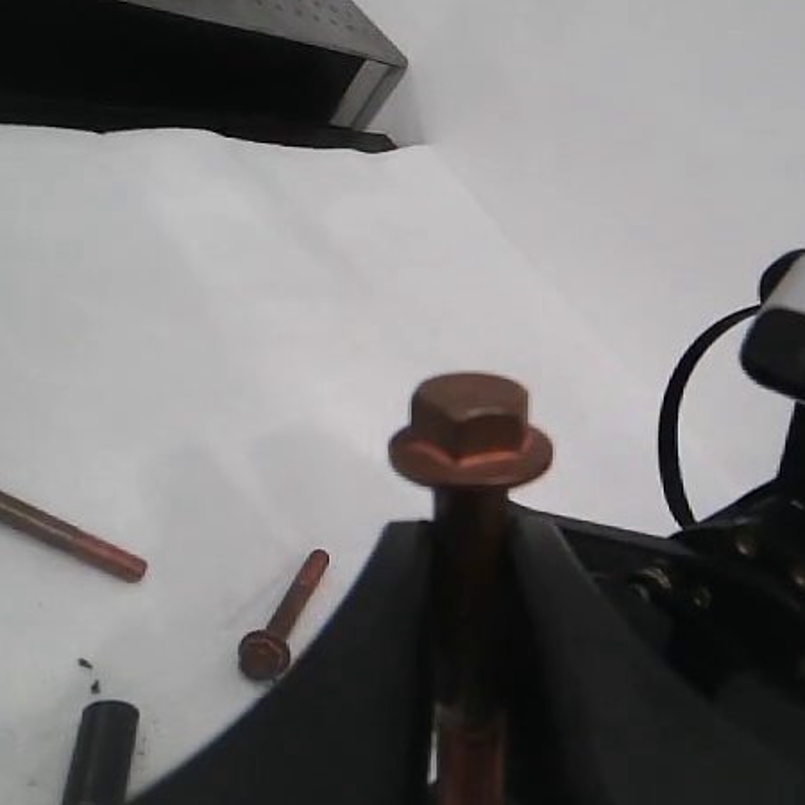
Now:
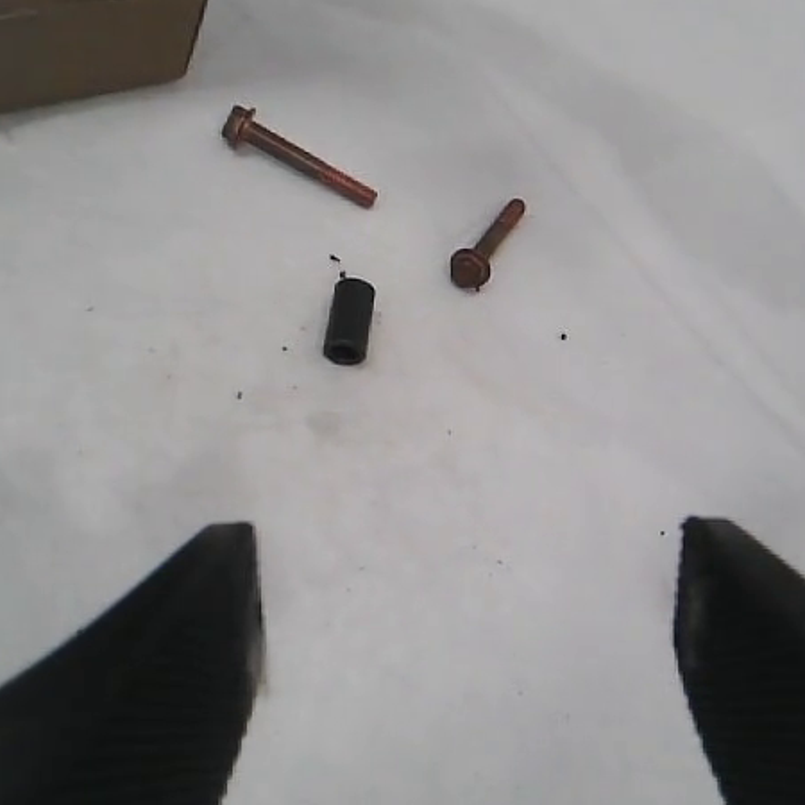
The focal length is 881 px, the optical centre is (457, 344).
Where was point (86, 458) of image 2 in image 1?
out of view
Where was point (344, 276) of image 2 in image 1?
[97, 692]
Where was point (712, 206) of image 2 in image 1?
hidden
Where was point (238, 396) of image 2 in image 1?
out of view
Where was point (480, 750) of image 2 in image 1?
out of view
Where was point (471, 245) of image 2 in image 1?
[265, 622]
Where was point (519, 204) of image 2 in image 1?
[322, 557]
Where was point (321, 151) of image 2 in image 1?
[78, 511]
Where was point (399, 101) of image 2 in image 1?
[181, 438]
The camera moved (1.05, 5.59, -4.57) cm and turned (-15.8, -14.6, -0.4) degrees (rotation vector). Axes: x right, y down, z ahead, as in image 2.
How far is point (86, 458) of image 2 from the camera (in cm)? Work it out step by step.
In image 1: out of view, so can't triangulate
Depth by eye ≈ 29.7 cm
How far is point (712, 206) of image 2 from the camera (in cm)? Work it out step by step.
In image 1: hidden, so can't triangulate
Depth by eye ≈ 54.6 cm
